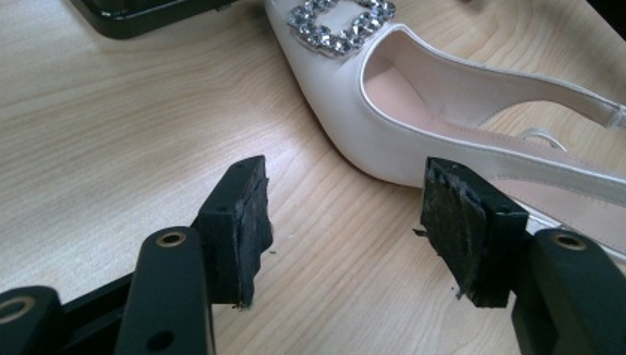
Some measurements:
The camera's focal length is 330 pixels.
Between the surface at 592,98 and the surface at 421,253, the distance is 106 mm.
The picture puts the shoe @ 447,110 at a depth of 195 mm.
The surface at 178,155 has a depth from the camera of 153 mm.
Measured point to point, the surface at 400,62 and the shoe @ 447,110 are 41 mm apart.
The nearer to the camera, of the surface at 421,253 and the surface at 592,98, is the surface at 592,98.
